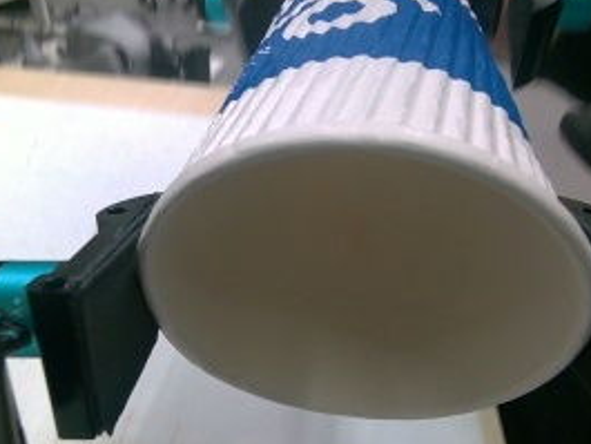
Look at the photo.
Find the distance between the spot at pixel (464, 175) and the spot at pixel (273, 74). (in centimetres) Answer in a sentence.
Answer: The spot at pixel (464, 175) and the spot at pixel (273, 74) sit about 3.8 centimeters from each other.
Please give distance of the spot at pixel (447, 41) from the spot at pixel (188, 199). (in centimetres) Answer in a sentence.
Answer: The segment joining the spot at pixel (447, 41) and the spot at pixel (188, 199) has a length of 5.4 centimeters.
How far is the spot at pixel (493, 228) away from the spot at pixel (297, 239) in centimetres? Answer in a sentence.
Answer: In the real scene, the spot at pixel (493, 228) and the spot at pixel (297, 239) are separated by 3.0 centimeters, point to point.
The spot at pixel (464, 175) closer than 3 centimeters to the lens? Answer yes or no.
Answer: no
What's the camera's distance to the spot at pixel (297, 239) in centimetres? Answer in a sentence.
Answer: Along the camera's viewing axis, the spot at pixel (297, 239) is 7.8 centimeters out.
How far off is the spot at pixel (493, 228) from whoever took this picture in centimetres? Answer in a sentence.
Answer: The estimated depth of the spot at pixel (493, 228) from the camera is 7.1 centimeters.
The spot at pixel (464, 291): less than 20 centimeters from camera? Answer yes or no.
Answer: yes
Depth to the spot at pixel (273, 74), please. (in centimetres) Answer in a sentence.
Answer: The camera sees the spot at pixel (273, 74) at a depth of 8.3 centimeters.
